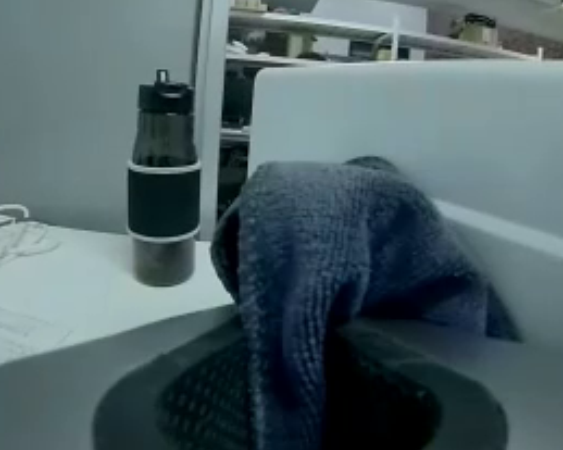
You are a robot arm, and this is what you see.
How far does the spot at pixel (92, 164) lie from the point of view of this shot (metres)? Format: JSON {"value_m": 0.555}
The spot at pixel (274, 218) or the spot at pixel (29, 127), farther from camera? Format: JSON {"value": "spot at pixel (29, 127)"}
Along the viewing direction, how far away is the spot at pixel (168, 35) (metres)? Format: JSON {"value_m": 0.502}
